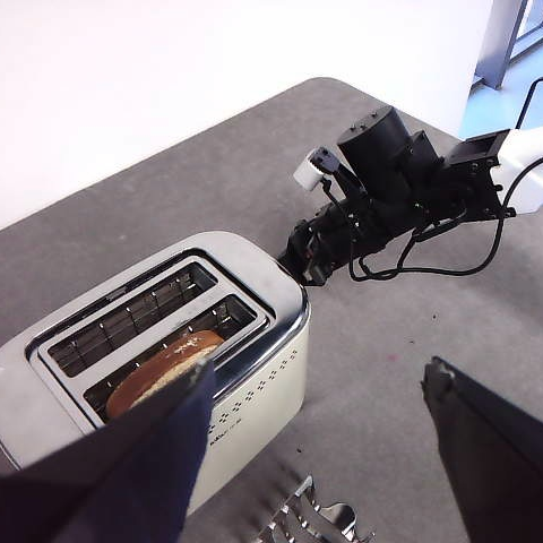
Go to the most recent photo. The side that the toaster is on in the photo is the left.
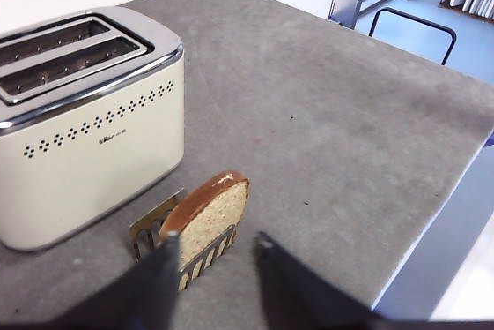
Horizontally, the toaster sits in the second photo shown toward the left.
